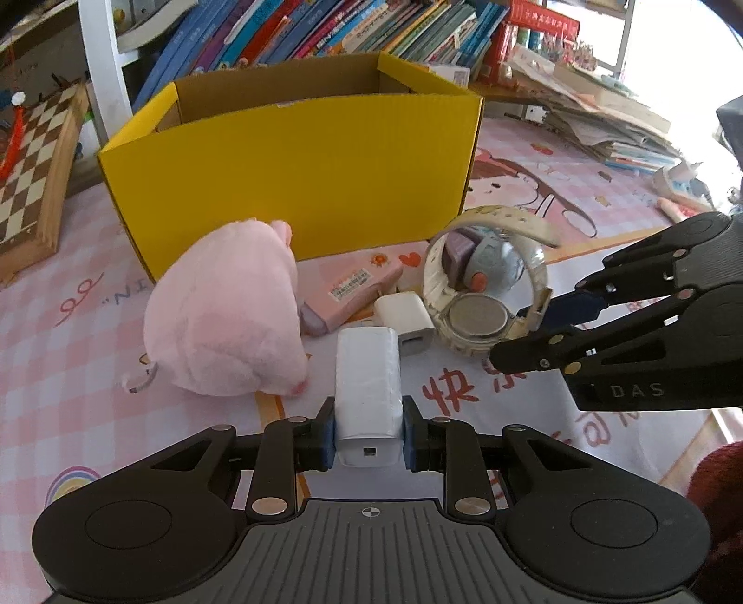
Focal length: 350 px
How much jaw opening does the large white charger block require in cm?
2.5 cm.
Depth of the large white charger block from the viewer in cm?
12.4 cm.
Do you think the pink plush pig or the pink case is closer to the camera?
The pink plush pig.
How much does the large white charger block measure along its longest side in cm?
5.7 cm.
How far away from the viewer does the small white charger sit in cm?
18.7 cm.
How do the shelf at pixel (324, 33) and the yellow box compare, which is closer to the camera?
The yellow box.
